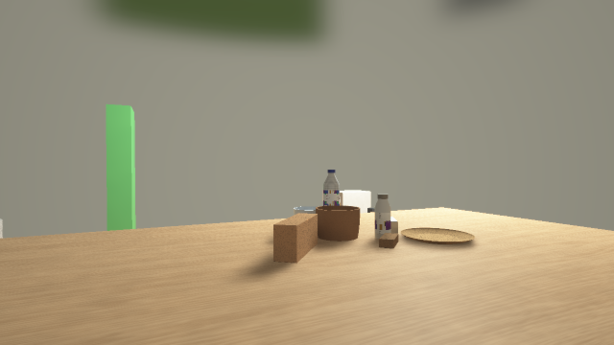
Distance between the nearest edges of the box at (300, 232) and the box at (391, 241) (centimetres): 16.1
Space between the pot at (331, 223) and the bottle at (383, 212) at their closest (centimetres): 4.2
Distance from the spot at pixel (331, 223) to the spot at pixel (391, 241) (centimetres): 17.1
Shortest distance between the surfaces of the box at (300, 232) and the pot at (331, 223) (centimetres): 4.3
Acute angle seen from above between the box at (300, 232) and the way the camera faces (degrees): 16
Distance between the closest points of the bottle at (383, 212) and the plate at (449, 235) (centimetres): 2.7
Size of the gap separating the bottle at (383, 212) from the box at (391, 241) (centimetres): 1.8
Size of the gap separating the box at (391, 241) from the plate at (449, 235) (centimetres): 2.2
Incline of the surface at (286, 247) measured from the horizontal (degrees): 90
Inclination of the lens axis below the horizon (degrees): 1
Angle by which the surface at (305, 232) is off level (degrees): 90
